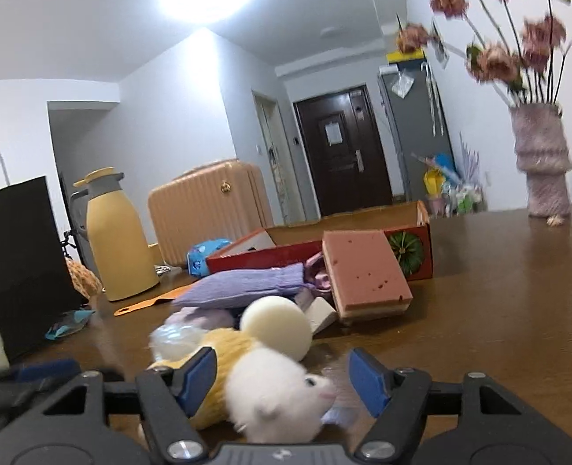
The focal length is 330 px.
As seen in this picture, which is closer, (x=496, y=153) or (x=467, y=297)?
(x=467, y=297)

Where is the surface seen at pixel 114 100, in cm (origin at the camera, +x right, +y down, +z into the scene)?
(-197.2, -161.7, 324.3)

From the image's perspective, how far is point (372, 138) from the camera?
4595 millimetres

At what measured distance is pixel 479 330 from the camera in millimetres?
237

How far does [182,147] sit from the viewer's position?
10.272 feet

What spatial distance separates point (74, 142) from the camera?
11.927 ft

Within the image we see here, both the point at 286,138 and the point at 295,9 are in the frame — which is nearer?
the point at 295,9

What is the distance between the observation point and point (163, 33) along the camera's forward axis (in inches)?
104.11

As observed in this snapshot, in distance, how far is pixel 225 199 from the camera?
29.90 inches

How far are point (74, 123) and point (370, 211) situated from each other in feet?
14.117

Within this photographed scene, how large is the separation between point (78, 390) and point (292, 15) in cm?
380.0

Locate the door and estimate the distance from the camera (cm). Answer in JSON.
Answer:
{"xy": [341, 150], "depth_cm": 478.0}

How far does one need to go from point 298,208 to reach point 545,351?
13.653ft

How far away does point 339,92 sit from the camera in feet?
15.063

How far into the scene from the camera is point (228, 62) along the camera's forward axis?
316.4 cm

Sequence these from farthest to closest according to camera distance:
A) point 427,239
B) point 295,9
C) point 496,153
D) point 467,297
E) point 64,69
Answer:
point 295,9 → point 64,69 → point 496,153 → point 427,239 → point 467,297

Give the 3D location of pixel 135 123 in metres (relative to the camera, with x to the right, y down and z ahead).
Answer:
(-1.660, -1.275, 3.267)

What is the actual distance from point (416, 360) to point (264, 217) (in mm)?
637
